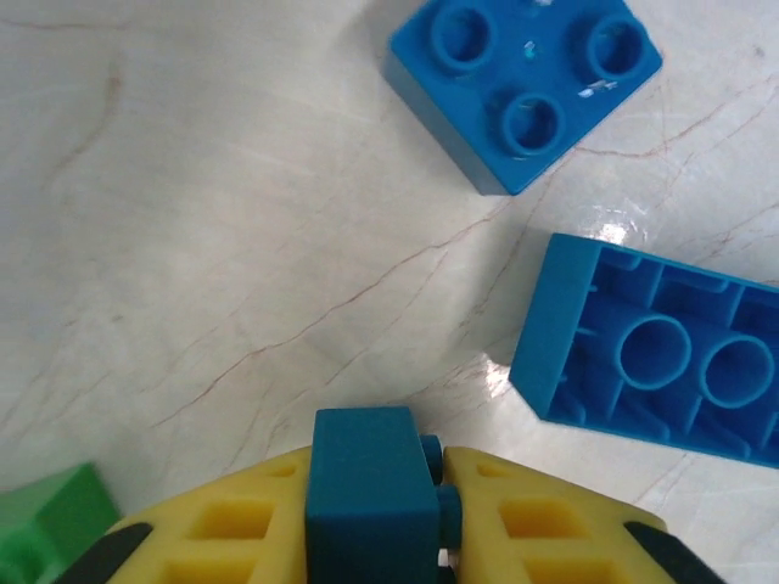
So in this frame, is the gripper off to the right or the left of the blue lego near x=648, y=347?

Left

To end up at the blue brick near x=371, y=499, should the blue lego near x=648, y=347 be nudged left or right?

Left

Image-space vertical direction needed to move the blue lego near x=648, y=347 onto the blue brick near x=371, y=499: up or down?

Down

